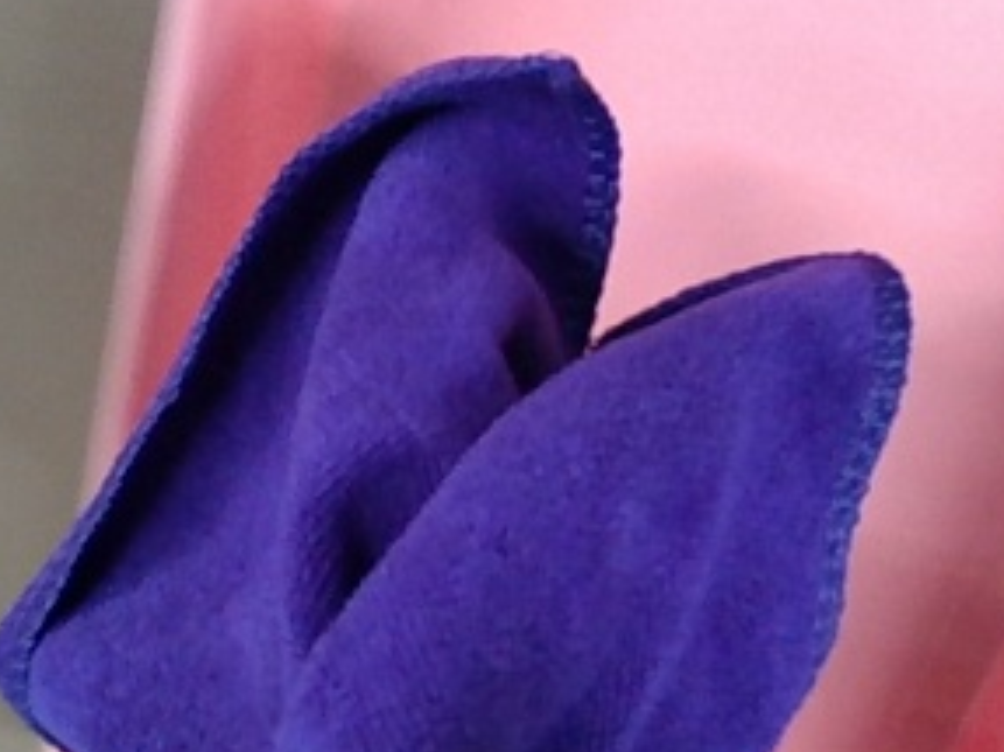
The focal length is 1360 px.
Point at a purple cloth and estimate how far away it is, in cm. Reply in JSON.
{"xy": [428, 568], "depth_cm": 17.0}
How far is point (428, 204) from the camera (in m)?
0.208
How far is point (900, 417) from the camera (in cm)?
35.1
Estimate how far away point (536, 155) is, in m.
0.214
